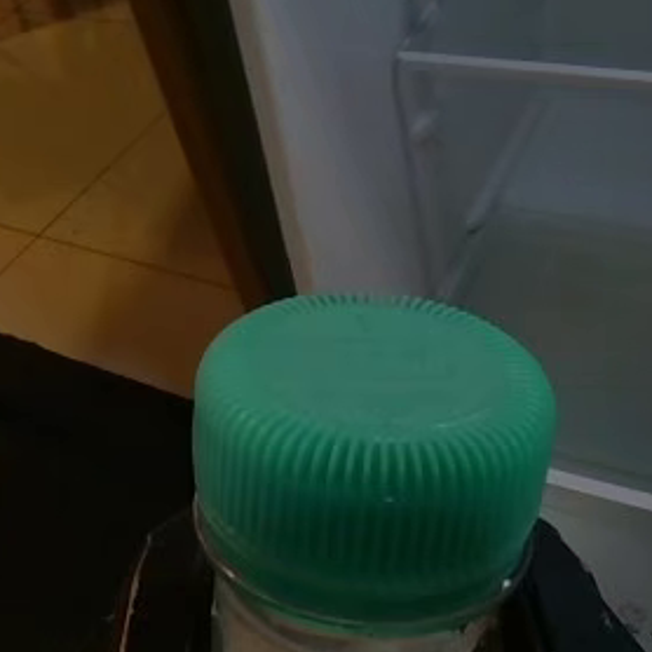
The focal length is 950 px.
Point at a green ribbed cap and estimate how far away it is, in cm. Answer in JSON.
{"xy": [371, 430], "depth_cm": 6.5}
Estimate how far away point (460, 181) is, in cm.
66.9
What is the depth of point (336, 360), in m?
0.071
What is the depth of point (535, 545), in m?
0.075
